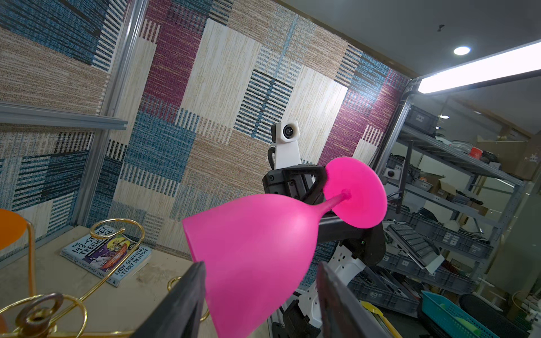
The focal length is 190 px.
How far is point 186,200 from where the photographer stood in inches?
29.22

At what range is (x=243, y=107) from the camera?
701mm

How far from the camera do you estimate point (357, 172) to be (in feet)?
0.70

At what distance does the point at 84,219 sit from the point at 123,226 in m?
0.13

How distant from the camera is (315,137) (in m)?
0.74

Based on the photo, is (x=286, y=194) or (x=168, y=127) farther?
(x=168, y=127)

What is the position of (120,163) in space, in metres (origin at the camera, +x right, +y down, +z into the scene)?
(-0.520, -0.003, 0.700)

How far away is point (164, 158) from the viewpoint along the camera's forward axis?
2.331 ft

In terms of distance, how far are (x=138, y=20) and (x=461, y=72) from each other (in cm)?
102.8

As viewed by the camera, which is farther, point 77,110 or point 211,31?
point 211,31

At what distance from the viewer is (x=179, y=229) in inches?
29.84

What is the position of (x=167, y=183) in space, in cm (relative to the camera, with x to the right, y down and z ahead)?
(-35.9, 7.0, 72.6)

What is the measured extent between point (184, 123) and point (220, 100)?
15.5cm

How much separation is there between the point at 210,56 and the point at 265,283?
71.2 cm

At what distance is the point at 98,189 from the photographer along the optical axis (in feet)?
2.31

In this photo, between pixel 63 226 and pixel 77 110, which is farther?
pixel 63 226

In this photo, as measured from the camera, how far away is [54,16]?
41.1cm

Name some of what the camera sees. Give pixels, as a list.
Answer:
- pink wine glass (254, 243)
